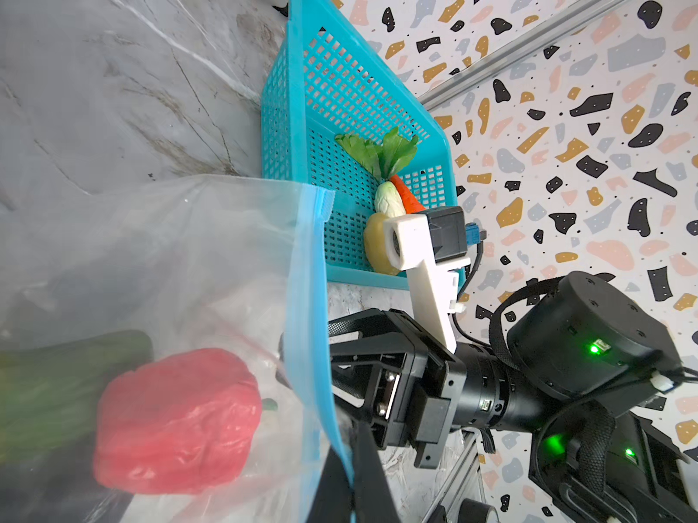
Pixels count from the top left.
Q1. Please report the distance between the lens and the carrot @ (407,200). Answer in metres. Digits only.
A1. 0.499

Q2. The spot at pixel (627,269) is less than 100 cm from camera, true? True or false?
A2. True.

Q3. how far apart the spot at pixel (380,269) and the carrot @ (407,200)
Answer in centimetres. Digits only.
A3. 14.0

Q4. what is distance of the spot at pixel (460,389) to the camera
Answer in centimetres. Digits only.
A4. 16.7

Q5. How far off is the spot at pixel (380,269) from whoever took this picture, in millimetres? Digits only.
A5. 426

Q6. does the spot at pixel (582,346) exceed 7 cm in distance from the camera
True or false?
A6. True.

